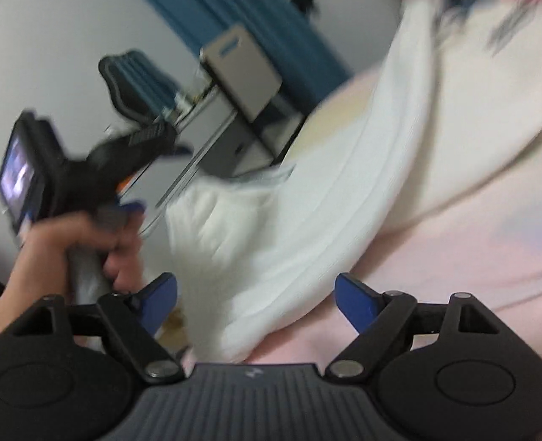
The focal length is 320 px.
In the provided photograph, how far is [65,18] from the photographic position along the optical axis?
1220 millimetres

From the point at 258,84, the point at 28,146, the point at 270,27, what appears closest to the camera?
the point at 28,146

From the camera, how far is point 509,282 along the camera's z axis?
0.17 meters

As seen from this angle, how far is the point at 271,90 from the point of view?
4.365 feet

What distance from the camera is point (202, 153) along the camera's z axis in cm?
131.1

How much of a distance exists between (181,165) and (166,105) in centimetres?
60.8

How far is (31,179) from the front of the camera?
17.9 cm

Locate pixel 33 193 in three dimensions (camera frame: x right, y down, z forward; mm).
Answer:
(-171, -18, 180)

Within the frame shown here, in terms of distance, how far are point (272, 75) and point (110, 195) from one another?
4.216 feet

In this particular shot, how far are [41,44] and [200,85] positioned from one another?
37.64 inches

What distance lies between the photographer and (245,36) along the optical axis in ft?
3.99

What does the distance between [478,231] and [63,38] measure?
1.90 m

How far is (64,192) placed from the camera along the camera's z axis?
191mm

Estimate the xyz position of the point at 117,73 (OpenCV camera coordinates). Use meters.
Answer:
(-0.803, -0.770, 1.392)

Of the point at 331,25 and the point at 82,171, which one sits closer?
the point at 82,171

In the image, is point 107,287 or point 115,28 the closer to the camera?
point 107,287

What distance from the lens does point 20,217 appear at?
7.35 inches
